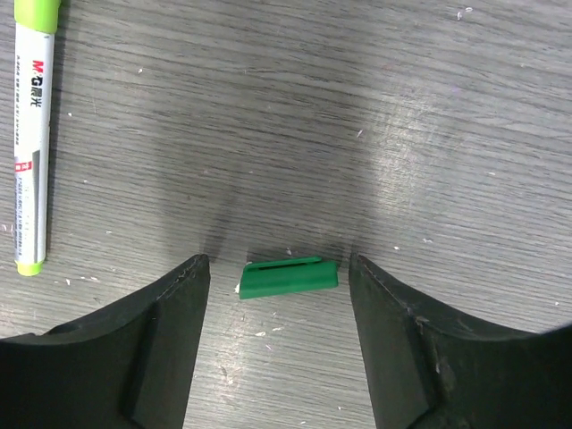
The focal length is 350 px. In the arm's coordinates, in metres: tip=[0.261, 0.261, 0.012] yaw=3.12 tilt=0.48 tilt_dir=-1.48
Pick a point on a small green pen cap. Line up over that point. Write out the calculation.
Small green pen cap: at (288, 278)
Spot straight below the gripper: (276, 260)
Offset right in the picture ≈ 0.005 m
Offset up in the picture ≈ -0.004 m
Picture right, in the arm's axes = (cos(yaw), sin(yaw)) = (cos(3.12), sin(3.12)) = (-1.000, 0.022)
Picture up, in the arm's axes = (-sin(yaw), cos(yaw)) = (-0.022, -1.000)
Move = offset right * picture right + offset up * picture up = 0.005 * (-1.000, 0.022) + (-0.004) * (-0.022, -1.000) = (-0.005, 0.004) m
New position = tip + move = (0.261, 0.261) + (-0.005, 0.004) = (0.256, 0.265) m
Length of the move = sqrt((-0.005)^2 + 0.004^2) = 0.006 m
Already lined up (within 0.02 m)? 0.006 < 0.02, so yes
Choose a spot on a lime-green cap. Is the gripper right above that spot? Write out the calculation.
Lime-green cap: at (37, 14)
Spot straight below the gripper: (276, 260)
Offset right in the picture ≈ -0.071 m
Offset up in the picture ≈ 0.089 m
Picture right, in the arm's axes = (cos(yaw), sin(yaw)) = (cos(3.12), sin(3.12)) = (-1.000, 0.022)
Picture up, in the arm's axes = (-sin(yaw), cos(yaw)) = (-0.022, -1.000)
Move = offset right * picture right + offset up * picture up = -0.071 * (-1.000, 0.022) + 0.089 * (-0.022, -1.000) = (0.069, -0.091) m
New position = tip + move = (0.261, 0.261) + (0.069, -0.091) = (0.330, 0.170) m
Length of the move = sqrt(0.069^2 + (-0.091)^2) = 0.114 m
Lined up (within 0.02 m)? 0.114 >= 0.02, so no
